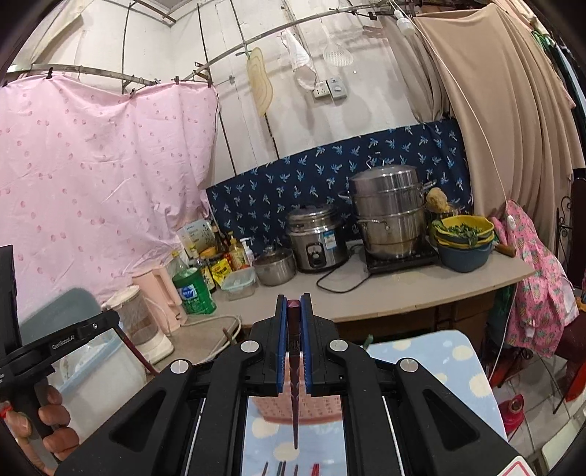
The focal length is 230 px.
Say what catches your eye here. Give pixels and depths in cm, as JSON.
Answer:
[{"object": "blue patterned cloth", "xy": [439, 362], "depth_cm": 38.1}, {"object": "pink basket", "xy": [318, 408], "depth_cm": 33.5}]

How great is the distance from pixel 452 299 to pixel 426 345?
0.19 meters

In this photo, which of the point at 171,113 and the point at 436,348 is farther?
the point at 171,113

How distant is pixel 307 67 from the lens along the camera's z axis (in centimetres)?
77.3

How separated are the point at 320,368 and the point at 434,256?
834 mm

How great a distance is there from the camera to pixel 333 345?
74 mm

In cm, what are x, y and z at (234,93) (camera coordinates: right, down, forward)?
(-36.9, -93.5, 112.6)

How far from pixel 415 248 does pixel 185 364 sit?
0.85 metres

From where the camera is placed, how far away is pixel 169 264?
3.194ft

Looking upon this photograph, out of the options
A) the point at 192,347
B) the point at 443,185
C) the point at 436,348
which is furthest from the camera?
the point at 443,185

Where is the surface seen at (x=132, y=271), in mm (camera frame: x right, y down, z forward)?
(-648, 100, 733)

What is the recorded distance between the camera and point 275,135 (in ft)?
3.86

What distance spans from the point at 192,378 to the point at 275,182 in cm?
116.2

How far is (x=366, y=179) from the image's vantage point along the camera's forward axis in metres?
0.72

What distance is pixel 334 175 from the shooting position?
1.07 meters

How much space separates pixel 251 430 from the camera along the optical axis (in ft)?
1.16

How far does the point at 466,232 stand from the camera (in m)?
0.56

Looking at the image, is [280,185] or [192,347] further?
[280,185]
